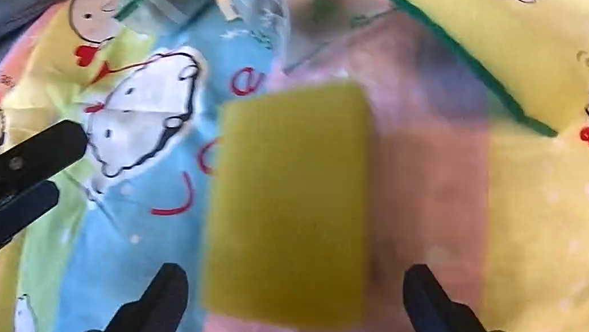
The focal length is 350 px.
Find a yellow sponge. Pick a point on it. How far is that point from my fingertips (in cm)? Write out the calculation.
Where the fingertips would meet: at (302, 275), depth ≈ 12.9 cm
Yellow sponge: at (285, 249), depth ≈ 12.3 cm
Ahead = object depth − fingertip depth = 12.3 − 12.9 = -0.6 cm
Right of the fingertips ≈ -0.6 cm
Down from the fingertips ≈ -1.1 cm
Distance = √(ahead² + right² + down²) = √((-0.6)² + (-0.6)² + (-1.1)²) = 1.4 cm
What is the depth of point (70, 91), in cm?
27.1
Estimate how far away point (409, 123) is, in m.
0.16
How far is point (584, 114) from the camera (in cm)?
13.1
